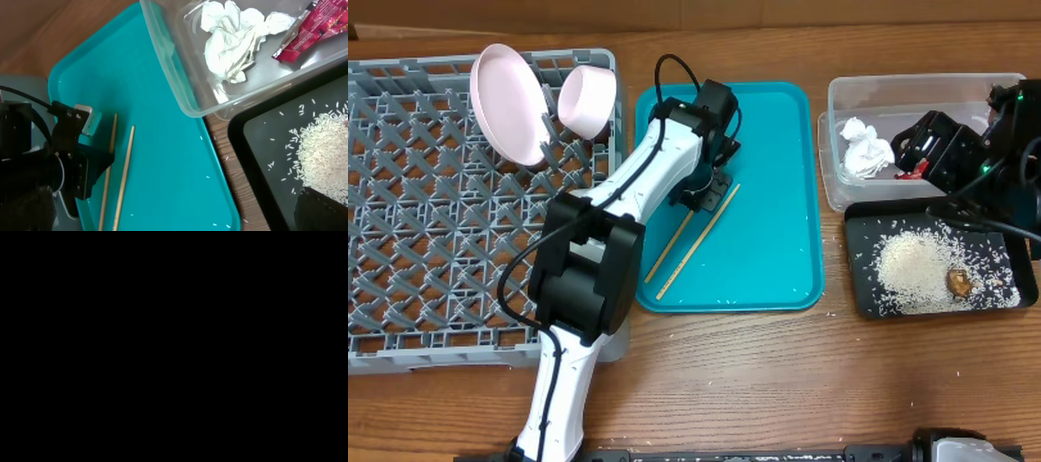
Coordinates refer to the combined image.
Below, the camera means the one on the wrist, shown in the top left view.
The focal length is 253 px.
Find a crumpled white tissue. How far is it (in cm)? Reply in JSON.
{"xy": [238, 35], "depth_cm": 32.6}
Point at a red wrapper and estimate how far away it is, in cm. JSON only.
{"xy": [335, 8], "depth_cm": 28.2}
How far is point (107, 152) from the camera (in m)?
0.434
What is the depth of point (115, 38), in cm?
46.5
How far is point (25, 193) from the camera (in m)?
0.290
